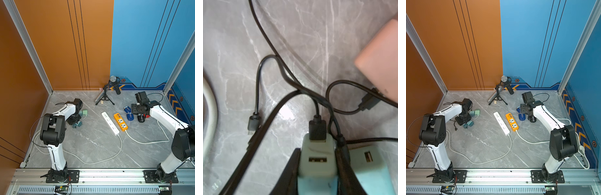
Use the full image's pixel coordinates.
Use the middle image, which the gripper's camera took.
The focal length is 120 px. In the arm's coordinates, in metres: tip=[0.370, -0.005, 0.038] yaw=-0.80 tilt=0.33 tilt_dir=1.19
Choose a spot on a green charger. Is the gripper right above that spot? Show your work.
Green charger: pixel (317, 168)
Going straight down, the gripper lands at: (318, 154)
Gap right in the picture ≈ 0.002 m
Gap up in the picture ≈ 0.008 m, ignoring height (the point only appears below the landing spot because of the viewpoint)
Picture right, in the arm's axes = (cos(yaw), sin(yaw)) = (cos(-0.80), sin(-0.80)) = (0.697, -0.717)
Picture up, in the arm's axes = (-sin(yaw), cos(yaw)) = (0.717, 0.697)
Move = gap right * picture right + gap up * picture up = 0.002 * (0.697, -0.717) + 0.008 * (0.717, 0.697) = (0.007, 0.004) m
New position = tip + move = (0.370, -0.005) + (0.007, 0.004) = (0.377, -0.001) m
Distance to move = sqrt(0.007^2 + 0.004^2) = 0.008 m
Lined up (within 0.02 m)? 0.008 < 0.02, so yes
